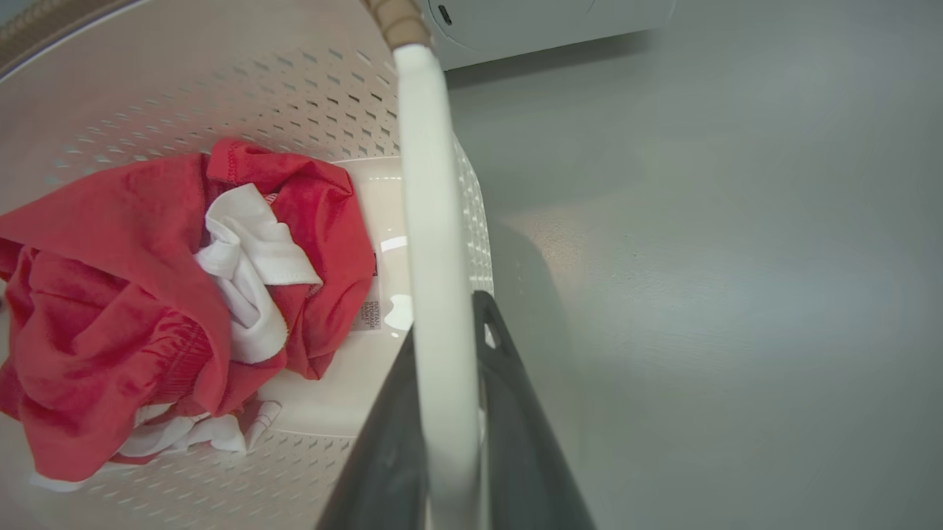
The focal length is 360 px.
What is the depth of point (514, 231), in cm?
29.0
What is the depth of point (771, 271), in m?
0.23
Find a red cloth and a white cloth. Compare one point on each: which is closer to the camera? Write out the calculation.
Red cloth: at (119, 313), depth: about 16.7 cm
White cloth: at (250, 258), depth: about 19.6 cm
Compare the depths: 16.7 < 19.6
Closer: red cloth
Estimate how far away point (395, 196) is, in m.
0.25
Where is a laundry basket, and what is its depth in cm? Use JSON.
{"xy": [138, 79], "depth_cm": 16.1}
